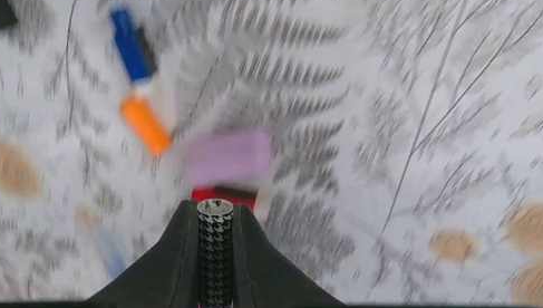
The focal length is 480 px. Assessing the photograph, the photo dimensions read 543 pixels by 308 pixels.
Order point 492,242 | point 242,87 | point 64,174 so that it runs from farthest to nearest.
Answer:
point 64,174 → point 492,242 → point 242,87

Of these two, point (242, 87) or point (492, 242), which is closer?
point (242, 87)

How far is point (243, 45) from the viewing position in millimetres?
210

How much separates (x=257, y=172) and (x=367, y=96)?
59 mm

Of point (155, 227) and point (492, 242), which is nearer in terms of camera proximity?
point (492, 242)

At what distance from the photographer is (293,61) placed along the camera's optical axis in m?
0.211

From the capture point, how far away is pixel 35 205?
284 mm

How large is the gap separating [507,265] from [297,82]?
143 mm

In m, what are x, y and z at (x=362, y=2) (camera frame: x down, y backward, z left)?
(-0.060, -0.194, -0.036)

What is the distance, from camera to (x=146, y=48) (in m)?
0.213

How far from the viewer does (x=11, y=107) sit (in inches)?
9.72

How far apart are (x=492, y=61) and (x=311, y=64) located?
0.072 meters

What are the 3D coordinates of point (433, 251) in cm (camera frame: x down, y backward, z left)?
(5.0, -25.4, -8.2)

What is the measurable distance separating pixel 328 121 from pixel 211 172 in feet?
0.194

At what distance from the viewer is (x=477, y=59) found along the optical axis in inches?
7.86

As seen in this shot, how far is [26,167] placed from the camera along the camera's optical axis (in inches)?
10.58

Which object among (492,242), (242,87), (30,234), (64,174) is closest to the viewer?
(242,87)

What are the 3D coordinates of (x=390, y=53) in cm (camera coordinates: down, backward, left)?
(-4.2, -20.3, -4.9)

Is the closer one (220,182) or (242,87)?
(242,87)

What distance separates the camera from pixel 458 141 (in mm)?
220

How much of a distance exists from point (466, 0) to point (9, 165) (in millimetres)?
251

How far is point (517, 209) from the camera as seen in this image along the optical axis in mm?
233

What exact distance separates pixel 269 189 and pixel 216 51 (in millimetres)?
77
